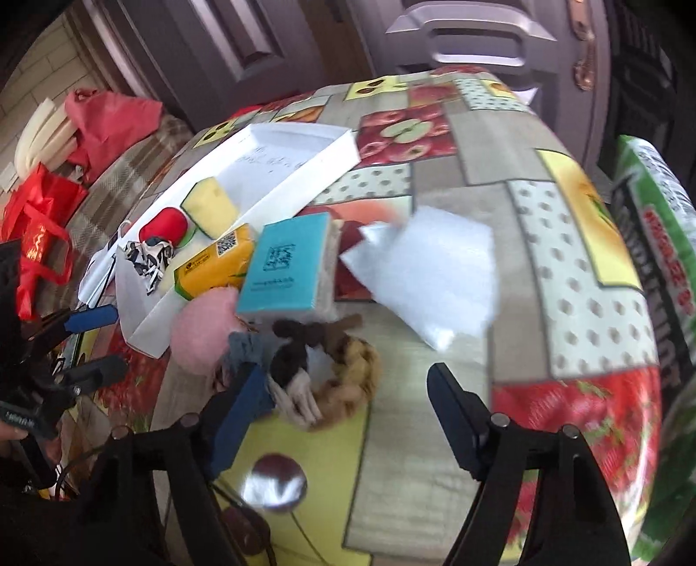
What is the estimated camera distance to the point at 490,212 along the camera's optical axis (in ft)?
0.568

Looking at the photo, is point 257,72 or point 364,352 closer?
point 364,352

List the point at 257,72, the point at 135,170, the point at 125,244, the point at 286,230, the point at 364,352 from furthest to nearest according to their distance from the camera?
the point at 257,72 > the point at 135,170 > the point at 125,244 > the point at 286,230 > the point at 364,352

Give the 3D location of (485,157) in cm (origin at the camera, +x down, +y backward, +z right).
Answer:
(-12.8, -20.4, 13.2)

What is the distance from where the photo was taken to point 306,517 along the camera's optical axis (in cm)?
11.3

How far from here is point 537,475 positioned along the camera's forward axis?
8.4 cm

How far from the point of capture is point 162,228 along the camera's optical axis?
24.1 centimetres

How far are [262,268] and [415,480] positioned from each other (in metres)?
0.146

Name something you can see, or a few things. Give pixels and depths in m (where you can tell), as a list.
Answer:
- braided rope toy (339,375)
- white plastic bag (431,279): 0.108 m

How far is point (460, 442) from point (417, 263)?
7.6 cm

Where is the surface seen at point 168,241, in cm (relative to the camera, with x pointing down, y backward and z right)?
(-5.5, -23.3, -18.7)

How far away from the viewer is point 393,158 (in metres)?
0.256

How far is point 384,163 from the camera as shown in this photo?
10.00 inches

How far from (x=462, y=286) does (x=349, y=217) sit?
5.70 inches

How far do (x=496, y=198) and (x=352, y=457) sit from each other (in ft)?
0.679

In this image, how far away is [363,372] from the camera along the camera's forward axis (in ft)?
0.402

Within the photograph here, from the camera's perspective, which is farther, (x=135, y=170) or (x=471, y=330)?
(x=135, y=170)

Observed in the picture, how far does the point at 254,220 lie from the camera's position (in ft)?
0.683
